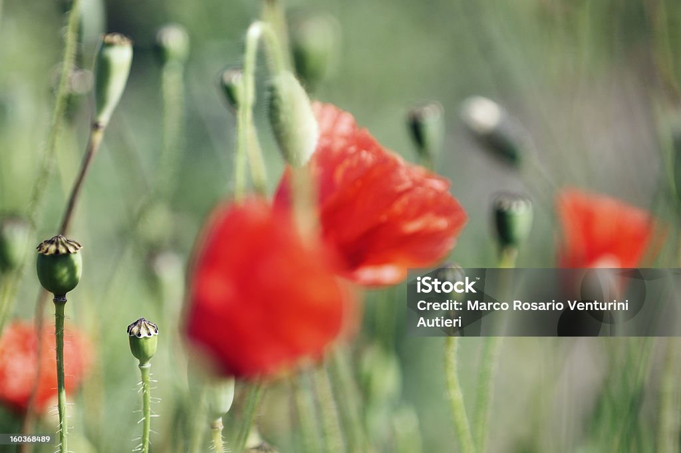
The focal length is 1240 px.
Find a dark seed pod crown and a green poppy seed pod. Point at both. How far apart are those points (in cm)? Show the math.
Dark seed pod crown: pixel (58, 246), depth ~ 27.1 cm
Green poppy seed pod: pixel (292, 119), depth ~ 26.4 cm
Difference across the image ~ 5.8 cm
Depth difference = 27.1 - 26.4 = 0.7 cm
Total distance = sqrt(difference across the image**2 + depth difference**2) = sqrt(5.8**2 + 0.7**2) = 5.8 cm
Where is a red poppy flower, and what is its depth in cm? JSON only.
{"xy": [376, 203], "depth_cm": 27.7}
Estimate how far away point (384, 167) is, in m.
0.278
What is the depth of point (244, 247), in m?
0.218
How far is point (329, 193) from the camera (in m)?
0.278
